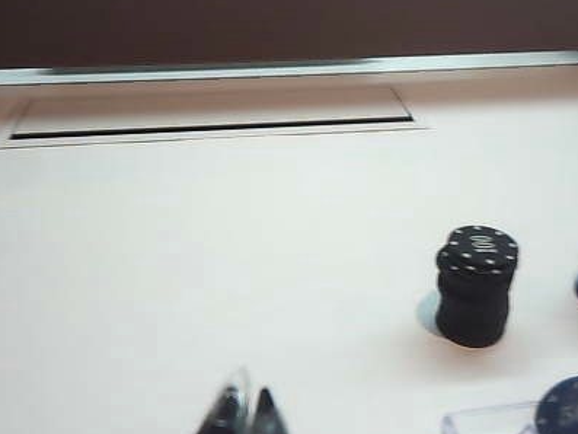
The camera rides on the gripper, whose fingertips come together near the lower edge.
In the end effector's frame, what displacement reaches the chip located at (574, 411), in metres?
Right: 0.126 metres / down: 0.167 metres / forward: 0.140 metres.
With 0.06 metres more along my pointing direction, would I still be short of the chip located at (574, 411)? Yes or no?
Yes.
